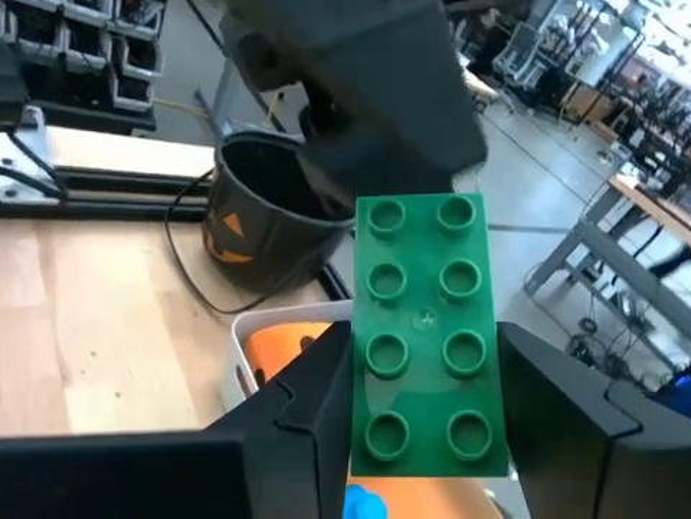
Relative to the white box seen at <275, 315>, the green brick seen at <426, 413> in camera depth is closer.
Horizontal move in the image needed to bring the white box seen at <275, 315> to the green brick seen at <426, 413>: right.
